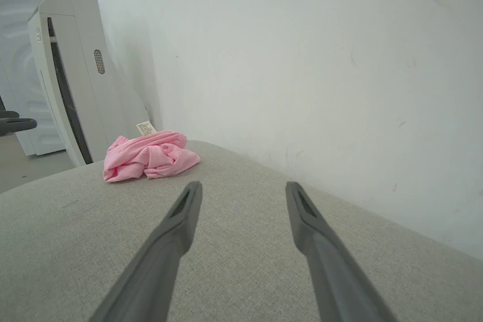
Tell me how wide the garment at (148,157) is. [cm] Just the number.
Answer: 7.7
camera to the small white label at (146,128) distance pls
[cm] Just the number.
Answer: 40.1
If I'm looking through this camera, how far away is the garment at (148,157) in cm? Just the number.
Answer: 39.0
